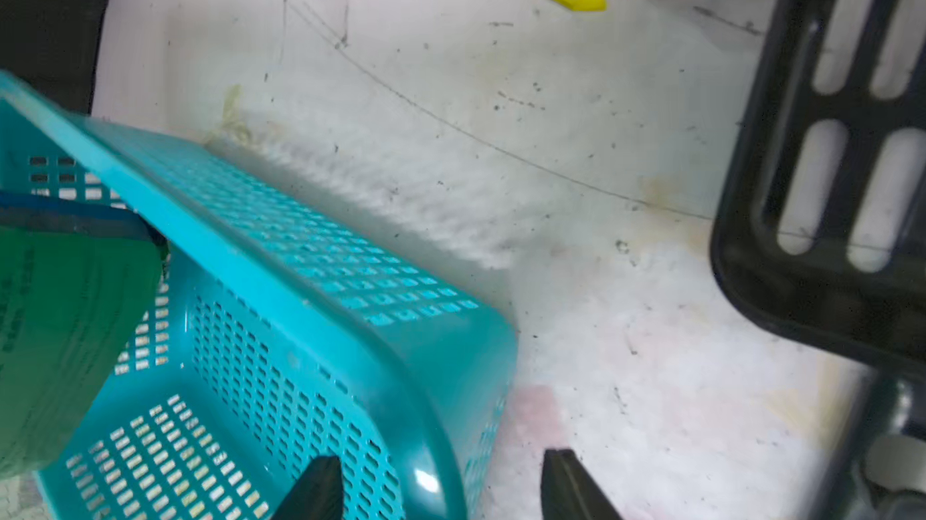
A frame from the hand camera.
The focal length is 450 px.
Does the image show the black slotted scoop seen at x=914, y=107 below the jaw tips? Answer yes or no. no
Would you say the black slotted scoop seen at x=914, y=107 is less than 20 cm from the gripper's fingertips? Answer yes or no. yes
